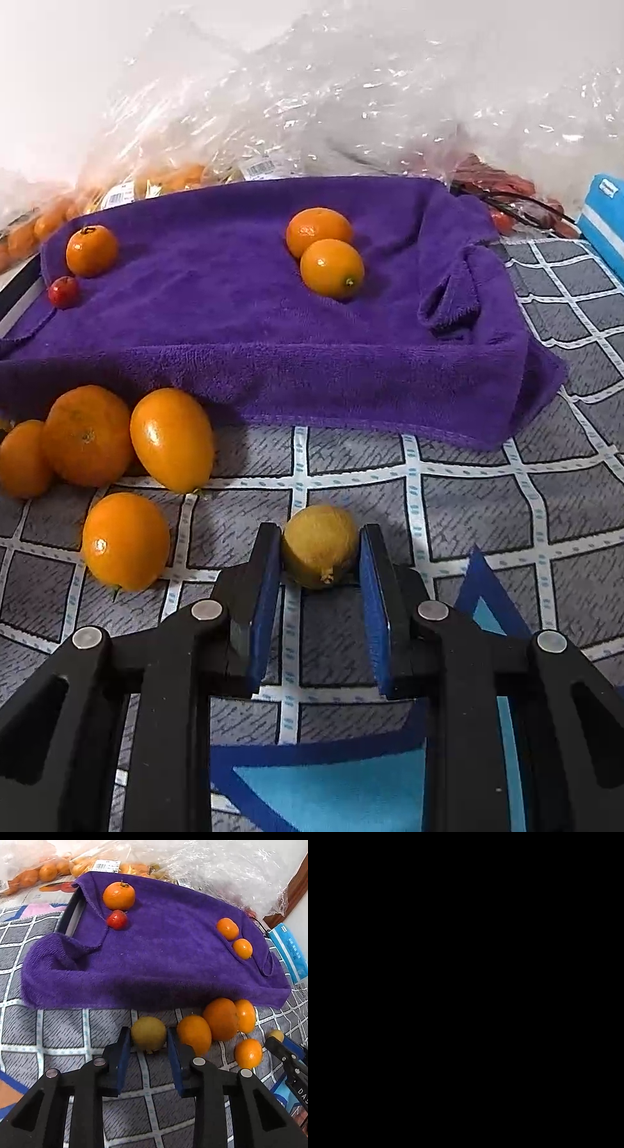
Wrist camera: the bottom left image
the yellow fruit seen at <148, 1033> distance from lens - 109 mm.
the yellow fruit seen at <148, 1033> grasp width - 25 mm.
